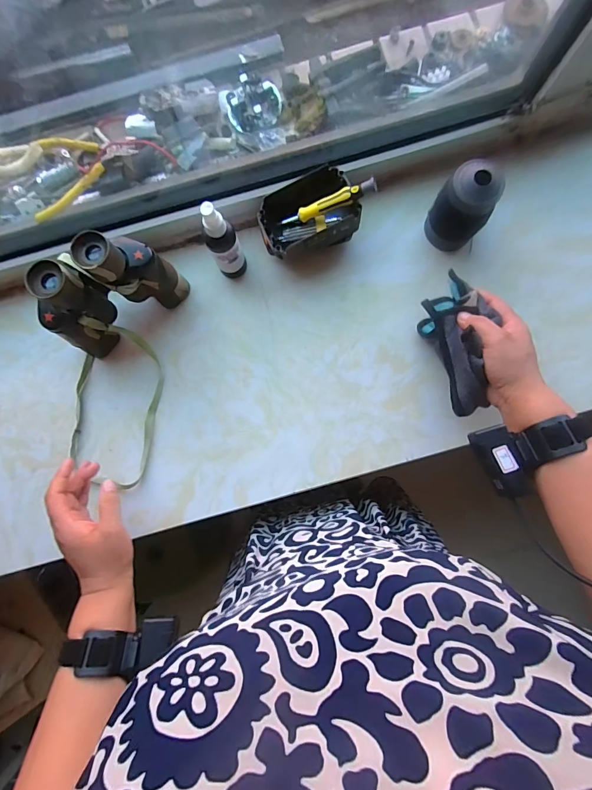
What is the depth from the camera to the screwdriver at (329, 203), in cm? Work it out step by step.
Edge pixels: (282, 224), (375, 182)
Actual size across the view ≈ 12.5 cm
Apparent size = √((375 - 282)² + (224 - 182)²) = 102 px
Focal length ≈ 370 px
Distance = focal length × actual size / apparent size = 370 × 12.5 / 102 = 45.3 cm
